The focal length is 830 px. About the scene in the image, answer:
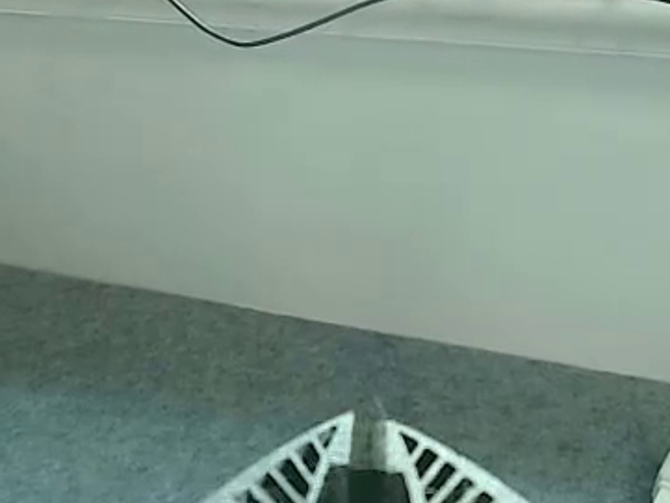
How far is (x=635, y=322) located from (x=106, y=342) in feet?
1.27

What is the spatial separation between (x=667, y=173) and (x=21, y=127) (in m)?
0.45

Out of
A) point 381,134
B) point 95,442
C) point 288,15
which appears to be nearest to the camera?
point 288,15

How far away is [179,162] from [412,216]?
0.551 feet

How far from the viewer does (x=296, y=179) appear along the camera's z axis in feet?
1.80

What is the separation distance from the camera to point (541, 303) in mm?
528

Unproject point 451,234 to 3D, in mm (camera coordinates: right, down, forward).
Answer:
(74, -11, 523)

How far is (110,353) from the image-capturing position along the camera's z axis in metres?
0.64

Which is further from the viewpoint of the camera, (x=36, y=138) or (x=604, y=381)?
(x=36, y=138)

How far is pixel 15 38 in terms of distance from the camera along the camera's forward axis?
573 millimetres

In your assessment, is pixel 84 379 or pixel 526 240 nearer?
pixel 526 240

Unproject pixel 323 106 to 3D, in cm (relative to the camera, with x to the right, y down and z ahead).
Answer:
(-0.6, -8.6, 50.3)

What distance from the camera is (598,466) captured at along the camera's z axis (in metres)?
0.48

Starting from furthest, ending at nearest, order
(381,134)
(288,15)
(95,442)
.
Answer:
(95,442), (381,134), (288,15)

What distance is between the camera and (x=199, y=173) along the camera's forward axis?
583 mm

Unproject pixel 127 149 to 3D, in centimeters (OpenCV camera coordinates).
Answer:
(-14.2, -7.0, 59.9)

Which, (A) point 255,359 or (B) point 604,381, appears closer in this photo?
(B) point 604,381

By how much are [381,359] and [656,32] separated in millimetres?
304

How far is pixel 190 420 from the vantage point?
0.57 metres

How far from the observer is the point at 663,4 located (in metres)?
0.36

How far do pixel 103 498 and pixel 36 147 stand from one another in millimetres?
260

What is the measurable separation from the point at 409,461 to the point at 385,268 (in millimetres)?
451

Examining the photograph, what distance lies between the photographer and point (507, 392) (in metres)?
0.54
